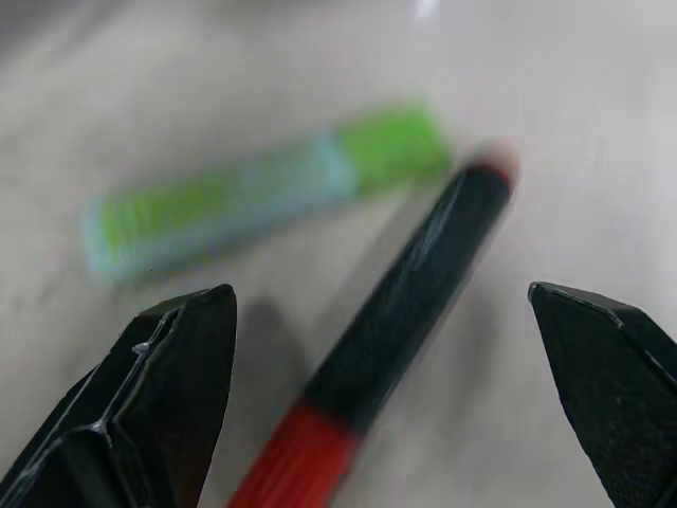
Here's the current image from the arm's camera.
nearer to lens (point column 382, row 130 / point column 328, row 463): Point column 328, row 463
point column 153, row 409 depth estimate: 2.4 inches
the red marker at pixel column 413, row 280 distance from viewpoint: 4.5 inches
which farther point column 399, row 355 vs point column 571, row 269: Point column 571, row 269
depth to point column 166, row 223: 4.6 inches
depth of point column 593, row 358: 3.0 inches
